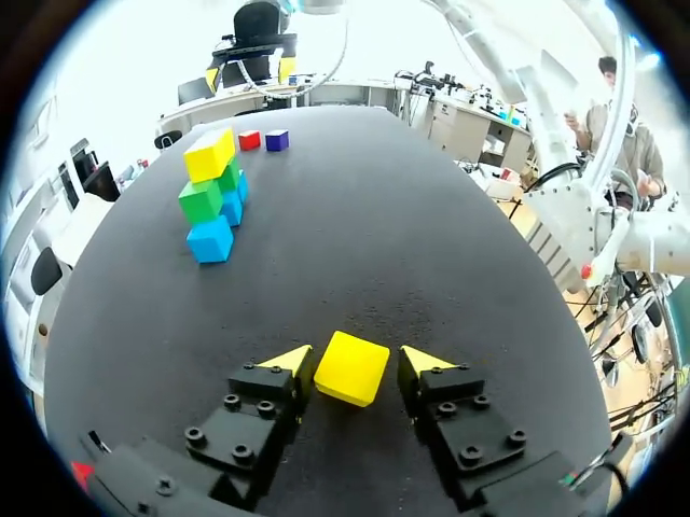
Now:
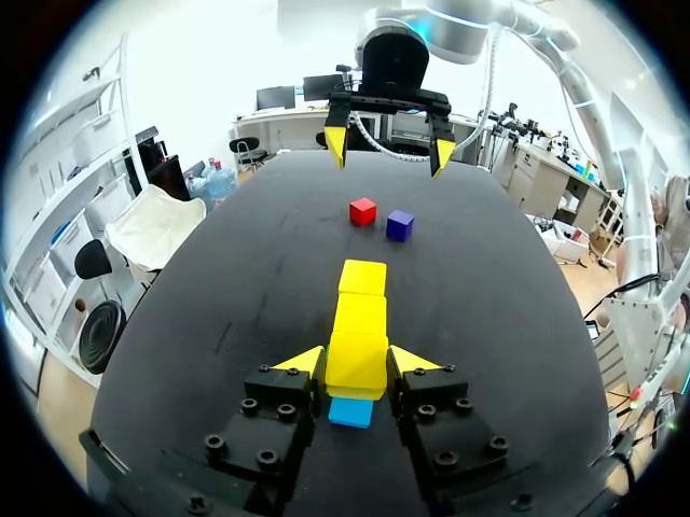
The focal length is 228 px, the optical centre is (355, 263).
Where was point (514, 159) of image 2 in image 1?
[433, 112]
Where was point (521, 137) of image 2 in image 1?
[438, 90]
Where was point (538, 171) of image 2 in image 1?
[456, 118]
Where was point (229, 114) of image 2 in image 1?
[152, 114]
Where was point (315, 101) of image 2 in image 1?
[233, 87]
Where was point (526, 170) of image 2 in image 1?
[445, 120]
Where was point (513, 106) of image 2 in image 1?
[429, 63]
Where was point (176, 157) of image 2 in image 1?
[106, 164]
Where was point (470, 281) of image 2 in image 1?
[339, 163]
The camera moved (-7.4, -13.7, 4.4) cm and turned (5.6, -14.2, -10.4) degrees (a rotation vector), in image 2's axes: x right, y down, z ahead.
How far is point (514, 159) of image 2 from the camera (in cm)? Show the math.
In image 1: (433, 112)
Lens distortion: too large to triangulate
Depth ≈ 157.9 cm
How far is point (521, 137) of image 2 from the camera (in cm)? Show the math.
In image 1: (438, 90)
Lens distortion: too large to triangulate
Depth ≈ 142.4 cm
